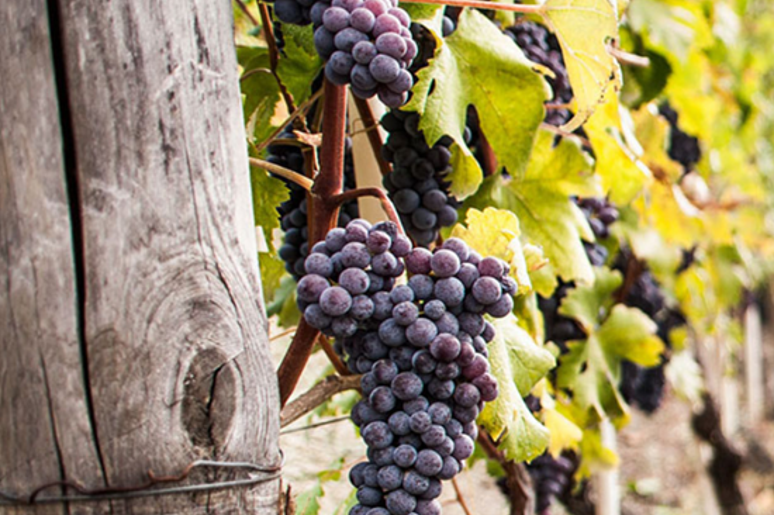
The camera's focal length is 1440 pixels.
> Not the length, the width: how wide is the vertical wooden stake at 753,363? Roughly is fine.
Maybe 4 cm.
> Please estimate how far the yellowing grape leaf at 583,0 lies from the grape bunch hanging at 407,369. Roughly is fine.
About 23 cm.
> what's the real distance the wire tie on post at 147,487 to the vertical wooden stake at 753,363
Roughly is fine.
About 318 cm.
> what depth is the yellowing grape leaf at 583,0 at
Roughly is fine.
Estimated at 79 cm.
